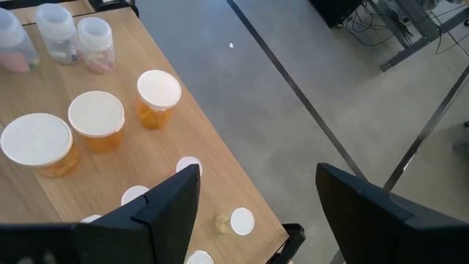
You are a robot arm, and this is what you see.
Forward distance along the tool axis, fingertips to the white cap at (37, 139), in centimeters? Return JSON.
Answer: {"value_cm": 8.2}
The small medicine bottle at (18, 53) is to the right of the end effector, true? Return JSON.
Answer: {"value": false}
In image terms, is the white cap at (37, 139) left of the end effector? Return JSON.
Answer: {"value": true}
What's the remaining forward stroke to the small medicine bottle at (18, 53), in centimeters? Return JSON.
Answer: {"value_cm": 15.2}
